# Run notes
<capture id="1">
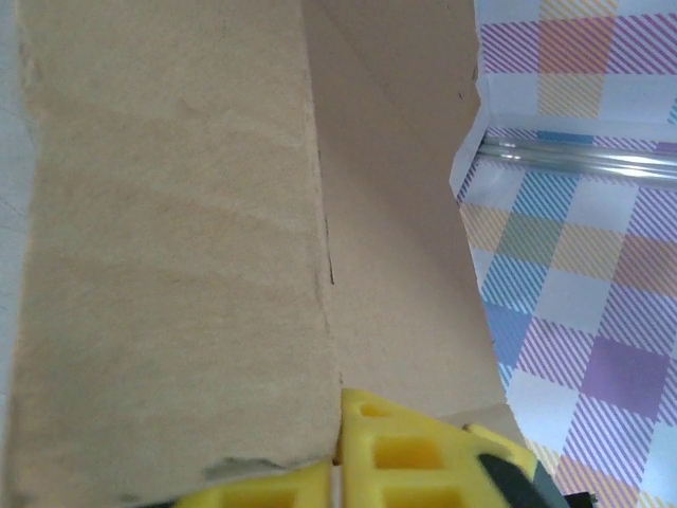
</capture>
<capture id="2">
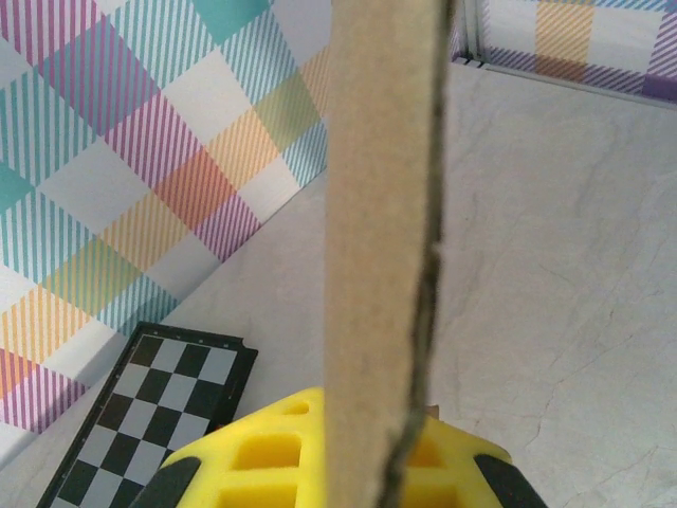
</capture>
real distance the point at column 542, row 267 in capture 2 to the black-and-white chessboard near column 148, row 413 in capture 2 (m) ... 0.49
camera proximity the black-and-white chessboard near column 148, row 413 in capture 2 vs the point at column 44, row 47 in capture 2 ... point at column 44, row 47 in capture 2
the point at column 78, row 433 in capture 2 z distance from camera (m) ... 0.50
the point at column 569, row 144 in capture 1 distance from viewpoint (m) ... 0.71
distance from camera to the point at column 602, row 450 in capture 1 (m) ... 0.54
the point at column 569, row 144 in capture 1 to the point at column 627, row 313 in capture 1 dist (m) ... 0.30
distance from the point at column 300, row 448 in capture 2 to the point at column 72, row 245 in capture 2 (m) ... 0.53
